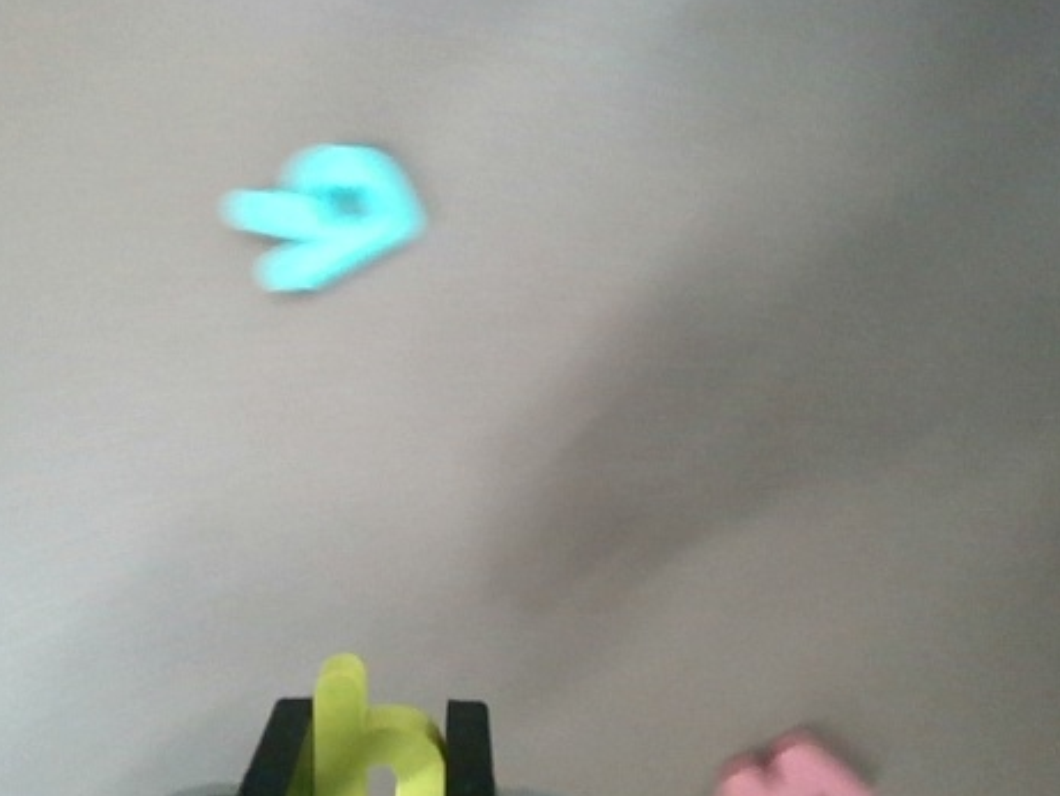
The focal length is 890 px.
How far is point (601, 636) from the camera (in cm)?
22.2
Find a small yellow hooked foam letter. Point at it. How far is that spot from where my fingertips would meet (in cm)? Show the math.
Where the fingertips would meet: pixel (378, 779), depth ≈ 16.4 cm
Small yellow hooked foam letter: pixel (359, 737), depth ≈ 14.6 cm
Forward = object depth - fingertip depth = 14.6 - 16.4 = -1.8 cm
Right of the fingertips ≈ -0.2 cm
Down from the fingertips ≈ -1.4 cm
Total distance = √(forward² + right² + down²) = √((-1.8)² + (-0.2)² + (-1.4)²) = 2.3 cm
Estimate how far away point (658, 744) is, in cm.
22.5
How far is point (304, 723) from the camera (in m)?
0.149
